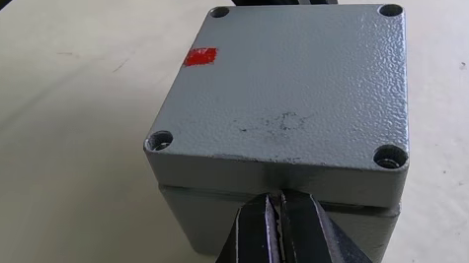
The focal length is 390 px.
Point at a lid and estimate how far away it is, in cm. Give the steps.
Pixel: (290, 88)
Edges: (163, 105), (406, 105)
Size in pixels = 406 - 163 = 243 px
Real size ≈ 6.7 cm
Distance = focal length × real size / size in pixels = 390 × 6.7 / 243 = 10.8 cm
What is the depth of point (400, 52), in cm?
11.3
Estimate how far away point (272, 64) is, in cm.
11.7
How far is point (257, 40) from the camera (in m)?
0.125
